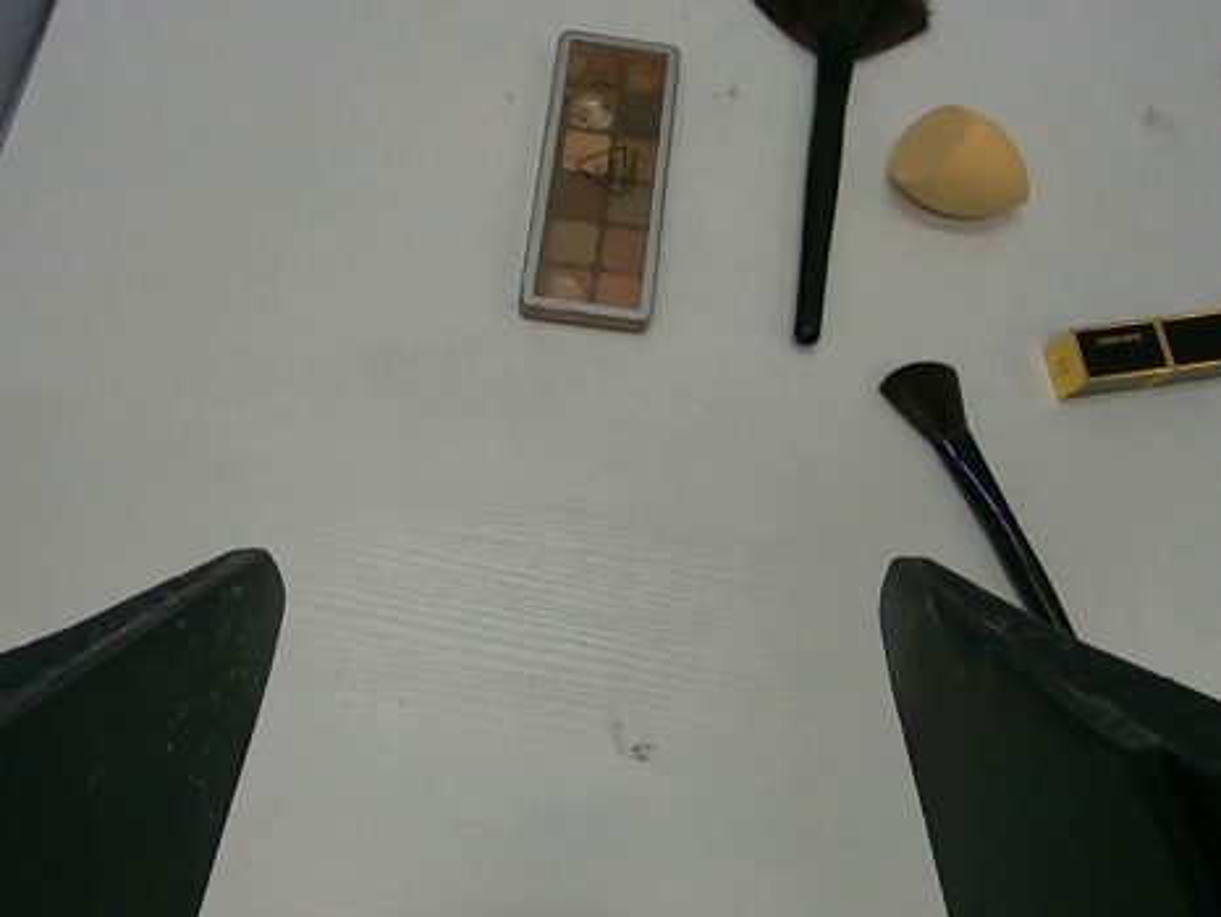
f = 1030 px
What is the distance between the small brush seen at (923,389) and the brown palette seen at (590,258), measured point to point? Report lengths in m.
Answer: It comes to 0.138 m.
Tell me the width of the brown palette seen at (590,258) in the real world. Report lengths in m.
Answer: That'd be about 0.049 m.
What's the range from the camera to the small brush seen at (923,389)? Report lengths in m.
Answer: 0.392 m, roughly.
